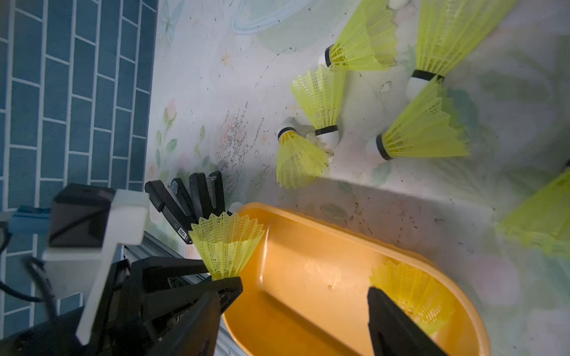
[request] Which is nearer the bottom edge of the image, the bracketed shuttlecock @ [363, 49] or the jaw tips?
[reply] The jaw tips
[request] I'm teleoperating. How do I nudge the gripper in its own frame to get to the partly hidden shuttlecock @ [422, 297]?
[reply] Right by 0.127 m; down by 0.086 m; forward by 0.063 m
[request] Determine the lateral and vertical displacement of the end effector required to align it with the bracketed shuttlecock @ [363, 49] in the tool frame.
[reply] Right by 0.071 m; up by 0.109 m
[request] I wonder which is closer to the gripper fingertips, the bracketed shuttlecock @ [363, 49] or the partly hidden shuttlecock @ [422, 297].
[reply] The partly hidden shuttlecock
